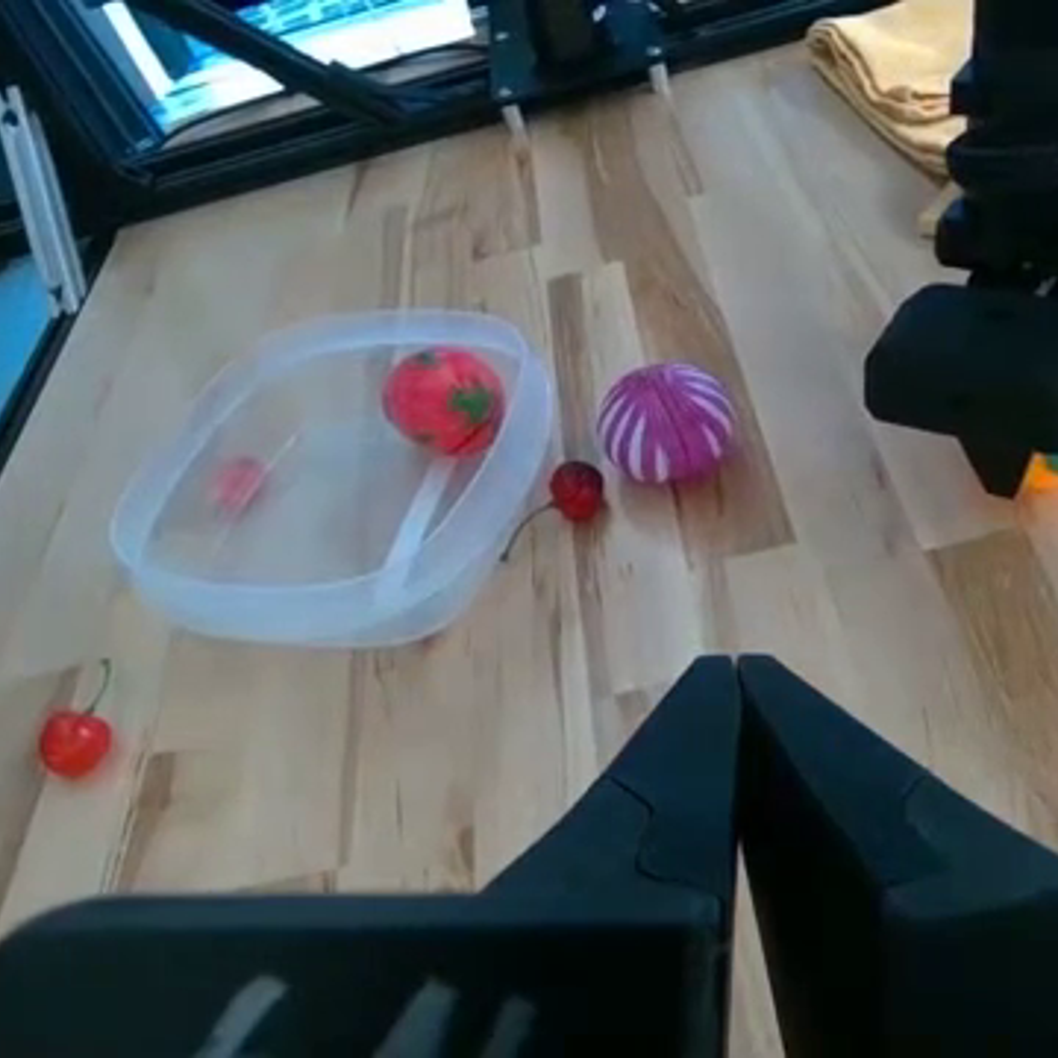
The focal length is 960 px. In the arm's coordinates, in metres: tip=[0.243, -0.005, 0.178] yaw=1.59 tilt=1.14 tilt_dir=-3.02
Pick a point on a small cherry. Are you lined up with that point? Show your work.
Small cherry: at (77, 733)
Going straight down, the gripper lands: below the image
Gap right in the image: about -0.273 m
Gap up in the image: about 0.133 m
Image right, in the arm's axes = (cos(yaw), sin(yaw)) = (cos(1.59), sin(1.59)) = (-0.019, 1.000)
Image up, in the arm's axes = (-sin(yaw), cos(yaw)) = (-1.000, -0.019)
Move = gap right * image right + gap up * image up = -0.273 * (-0.019, 1.000) + 0.133 * (-1.000, -0.019) = (-0.128, -0.276) m
New position = tip + move = (0.243, -0.005) + (-0.128, -0.276) = (0.115, -0.281) m
Distance to move = sqrt((-0.128)^2 + (-0.276)^2) = 0.304 m
Lined up (within 0.02 m)? 0.304 >= 0.02, so no
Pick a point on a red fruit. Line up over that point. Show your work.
Red fruit: at (442, 395)
Going straight down, the gripper lands: below the image
Gap right in the image: about -0.139 m
Gap up in the image: about 0.274 m
Image right, in the arm's axes = (cos(yaw), sin(yaw)) = (cos(1.59), sin(1.59)) = (-0.019, 1.000)
Image up, in the arm's axes = (-sin(yaw), cos(yaw)) = (-1.000, -0.019)
Move = gap right * image right + gap up * image up = -0.139 * (-0.019, 1.000) + 0.274 * (-1.000, -0.019) = (-0.271, -0.144) m
New position = tip + move = (0.243, -0.005) + (-0.271, -0.144) = (-0.028, -0.149) m
Distance to move = sqrt((-0.271)^2 + (-0.144)^2) = 0.307 m
Lined up to begin with (within 0.02 m)? 0.307 >= 0.02, so no
